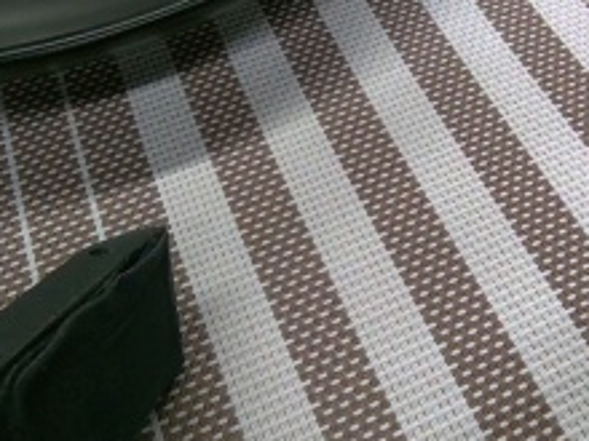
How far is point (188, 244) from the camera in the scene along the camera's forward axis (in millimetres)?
111

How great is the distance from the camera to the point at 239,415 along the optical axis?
9.5 centimetres

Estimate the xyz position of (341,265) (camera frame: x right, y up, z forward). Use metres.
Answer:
(0.009, -0.008, 0.104)

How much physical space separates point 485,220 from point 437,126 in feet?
0.075

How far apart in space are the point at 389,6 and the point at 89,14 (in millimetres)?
64

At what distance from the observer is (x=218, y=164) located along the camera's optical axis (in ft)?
0.388

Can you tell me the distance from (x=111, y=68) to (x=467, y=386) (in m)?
0.100

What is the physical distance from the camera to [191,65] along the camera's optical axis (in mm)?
132

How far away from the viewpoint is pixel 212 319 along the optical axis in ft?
0.340

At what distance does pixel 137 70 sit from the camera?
133mm

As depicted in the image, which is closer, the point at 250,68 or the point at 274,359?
the point at 274,359

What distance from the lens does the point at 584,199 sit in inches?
4.02

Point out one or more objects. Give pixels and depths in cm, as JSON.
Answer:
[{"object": "mat", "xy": [475, 207], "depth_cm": 10.5}]

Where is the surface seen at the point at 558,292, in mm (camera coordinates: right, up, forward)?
(46, -13, 95)

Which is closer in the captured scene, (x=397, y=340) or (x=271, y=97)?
(x=397, y=340)

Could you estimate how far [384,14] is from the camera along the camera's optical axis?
13.1cm
